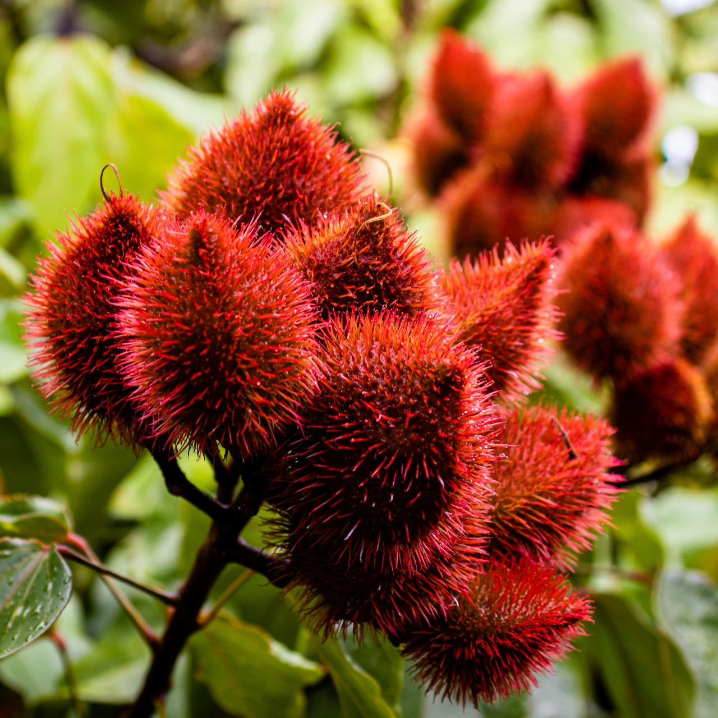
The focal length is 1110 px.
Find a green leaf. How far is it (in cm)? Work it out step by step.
Pixel: (59, 123)
Edges: (53, 229), (63, 38)
Size in the image = sqrt((63 - 53)^2 + (229 - 38)^2) = 191 px
Real size ≈ 7.0 cm
Distance = focal length * real size / size in the image = 1110 * 7.0 / 191 = 40.7 cm
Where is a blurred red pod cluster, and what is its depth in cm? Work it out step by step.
Pixel: (530, 148)
Edges: (413, 146), (648, 148)
Size in the image = sqrt((648 - 413)^2 + (148 - 146)^2) = 235 px
Real size ≈ 8.3 cm
Distance = focal length * real size / size in the image = 1110 * 8.3 / 235 = 39.2 cm
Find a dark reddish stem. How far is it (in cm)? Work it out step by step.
Pixel: (199, 592)
Edges: (134, 717), (257, 486)
Size in the image = sqrt((257 - 134)^2 + (717 - 486)^2) = 262 px
Real size ≈ 5.5 cm
Distance = focal length * real size / size in the image = 1110 * 5.5 / 262 = 23.3 cm
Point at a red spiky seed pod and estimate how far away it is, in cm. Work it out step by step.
Pixel: (390, 445)
Edges: (364, 566), (420, 316)
Size in the image = sqrt((420 - 364)^2 + (566 - 316)^2) = 256 px
Real size ≈ 4.5 cm
Distance = focal length * real size / size in the image = 1110 * 4.5 / 256 = 19.5 cm
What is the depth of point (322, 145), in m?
0.227
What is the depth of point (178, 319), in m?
0.192
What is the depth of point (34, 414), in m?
0.357
